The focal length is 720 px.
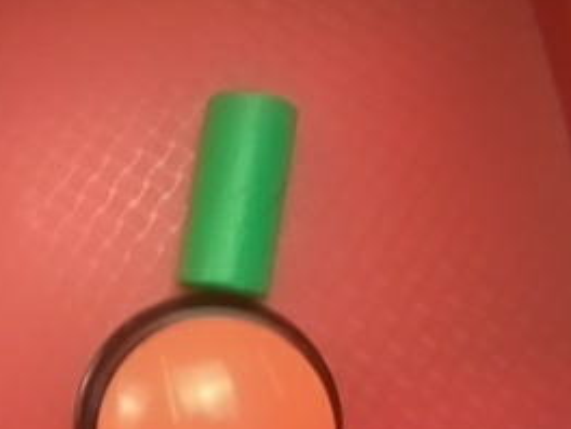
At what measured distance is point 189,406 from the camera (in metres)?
0.21

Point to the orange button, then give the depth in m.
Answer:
(213, 427), 0.208 m

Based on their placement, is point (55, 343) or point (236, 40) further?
point (236, 40)

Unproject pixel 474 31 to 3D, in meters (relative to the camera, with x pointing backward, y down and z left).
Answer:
(-0.286, -0.065, -0.068)

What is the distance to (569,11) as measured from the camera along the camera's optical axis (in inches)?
11.17

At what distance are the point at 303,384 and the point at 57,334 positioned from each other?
0.09 meters

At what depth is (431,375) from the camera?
25.5 cm

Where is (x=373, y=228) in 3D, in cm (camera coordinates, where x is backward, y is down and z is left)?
(-26.1, 0.5, -3.0)

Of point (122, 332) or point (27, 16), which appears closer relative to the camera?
point (122, 332)

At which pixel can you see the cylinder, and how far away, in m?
(241, 193), 0.227 m

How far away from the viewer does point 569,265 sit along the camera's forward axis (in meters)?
0.27

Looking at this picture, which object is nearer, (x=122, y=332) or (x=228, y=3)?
(x=122, y=332)

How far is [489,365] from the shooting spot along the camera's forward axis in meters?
0.26

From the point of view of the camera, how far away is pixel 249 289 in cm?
22.1

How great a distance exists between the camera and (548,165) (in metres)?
0.28

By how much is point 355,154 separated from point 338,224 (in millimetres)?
26

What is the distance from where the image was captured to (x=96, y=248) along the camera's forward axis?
0.794ft

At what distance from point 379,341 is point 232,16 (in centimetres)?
12.6

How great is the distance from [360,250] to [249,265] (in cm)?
5.1
